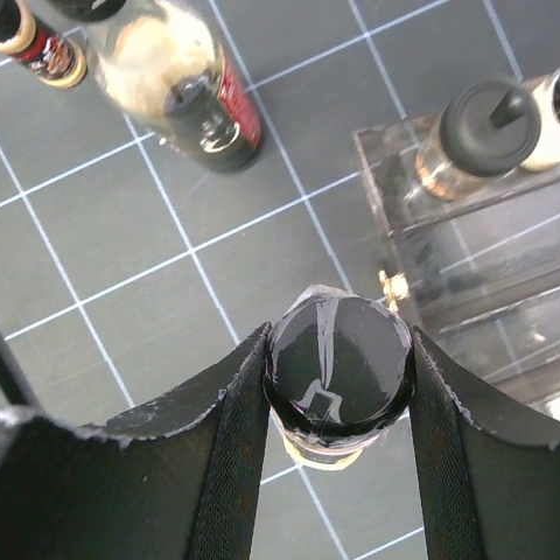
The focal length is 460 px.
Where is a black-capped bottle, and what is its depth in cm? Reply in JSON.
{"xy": [338, 373], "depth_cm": 11.9}
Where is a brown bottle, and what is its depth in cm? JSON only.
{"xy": [6, 28], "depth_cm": 29.6}
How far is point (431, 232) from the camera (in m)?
0.402
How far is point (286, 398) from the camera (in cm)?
11.6
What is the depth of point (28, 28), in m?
0.311
